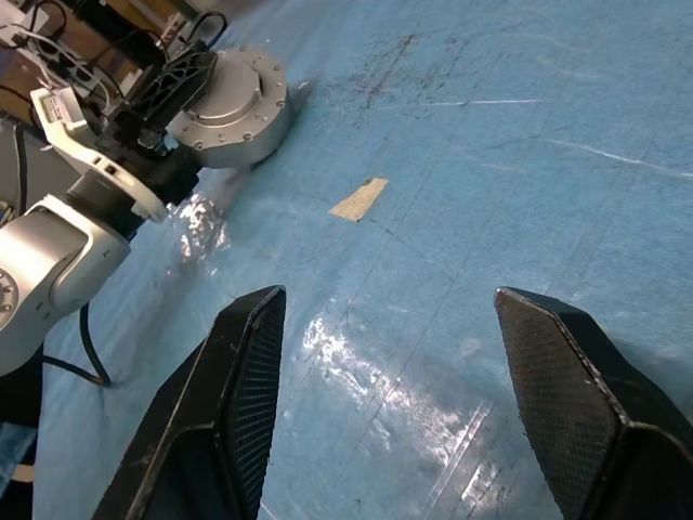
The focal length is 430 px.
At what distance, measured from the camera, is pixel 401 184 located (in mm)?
192

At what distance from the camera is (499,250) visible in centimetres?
14.2

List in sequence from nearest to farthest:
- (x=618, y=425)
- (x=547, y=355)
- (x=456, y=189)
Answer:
(x=618, y=425) → (x=547, y=355) → (x=456, y=189)

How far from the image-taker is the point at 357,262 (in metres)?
0.19

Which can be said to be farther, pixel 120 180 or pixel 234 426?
pixel 120 180

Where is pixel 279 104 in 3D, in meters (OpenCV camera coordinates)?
(-0.044, -0.108, 0.291)

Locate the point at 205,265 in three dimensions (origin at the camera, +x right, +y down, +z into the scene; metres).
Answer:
(-0.095, 0.002, 0.292)

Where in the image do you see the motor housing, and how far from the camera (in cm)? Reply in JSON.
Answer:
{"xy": [233, 107], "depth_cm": 28.2}

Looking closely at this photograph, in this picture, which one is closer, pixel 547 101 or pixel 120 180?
pixel 547 101

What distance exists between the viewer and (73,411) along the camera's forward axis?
33.3 cm

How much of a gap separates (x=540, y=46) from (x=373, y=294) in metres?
0.12

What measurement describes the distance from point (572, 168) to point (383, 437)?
10.7 centimetres

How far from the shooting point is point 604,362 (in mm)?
67

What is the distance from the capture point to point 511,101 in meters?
0.17

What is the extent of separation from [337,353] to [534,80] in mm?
133

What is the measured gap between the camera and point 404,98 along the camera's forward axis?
0.738 ft

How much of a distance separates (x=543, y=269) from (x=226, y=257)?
198 mm

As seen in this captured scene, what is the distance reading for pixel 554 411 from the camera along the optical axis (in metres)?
0.08
